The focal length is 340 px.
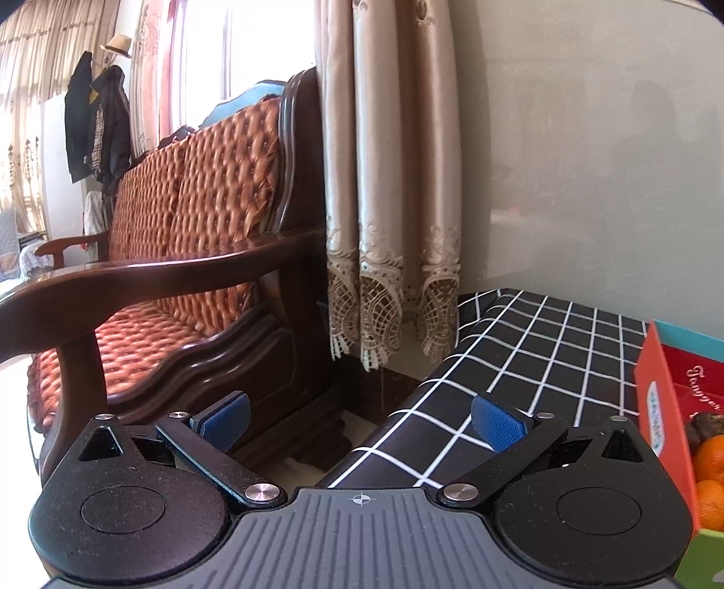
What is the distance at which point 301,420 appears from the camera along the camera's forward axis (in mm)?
653

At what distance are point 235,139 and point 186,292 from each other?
41.3 centimetres

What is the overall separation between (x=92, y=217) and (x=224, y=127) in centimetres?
156.8

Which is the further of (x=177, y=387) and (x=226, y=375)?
(x=226, y=375)

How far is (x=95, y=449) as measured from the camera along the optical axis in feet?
0.217

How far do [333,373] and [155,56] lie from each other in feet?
5.654

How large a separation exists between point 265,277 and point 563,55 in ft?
2.050

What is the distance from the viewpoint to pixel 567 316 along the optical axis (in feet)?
1.233

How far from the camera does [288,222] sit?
1.865ft

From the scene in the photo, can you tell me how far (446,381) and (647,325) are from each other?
0.338 meters

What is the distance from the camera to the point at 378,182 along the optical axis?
1.434 ft

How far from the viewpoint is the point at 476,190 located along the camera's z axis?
50.3 cm

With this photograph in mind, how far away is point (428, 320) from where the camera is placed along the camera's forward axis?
541 millimetres

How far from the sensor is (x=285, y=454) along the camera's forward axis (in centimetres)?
62.8

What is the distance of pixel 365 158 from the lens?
1.398 ft

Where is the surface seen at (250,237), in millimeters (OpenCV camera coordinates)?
(-199, -134, 570)

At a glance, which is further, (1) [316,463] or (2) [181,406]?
(1) [316,463]

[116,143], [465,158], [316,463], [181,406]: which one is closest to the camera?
[181,406]

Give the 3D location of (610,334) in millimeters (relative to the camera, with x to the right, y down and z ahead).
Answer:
(300, 26, 328)

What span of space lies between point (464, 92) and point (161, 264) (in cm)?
52.1

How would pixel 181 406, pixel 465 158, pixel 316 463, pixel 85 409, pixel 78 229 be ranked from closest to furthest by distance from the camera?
pixel 85 409
pixel 181 406
pixel 465 158
pixel 316 463
pixel 78 229

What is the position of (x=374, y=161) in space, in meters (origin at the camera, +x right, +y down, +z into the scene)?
(0.018, -0.204, 0.426)
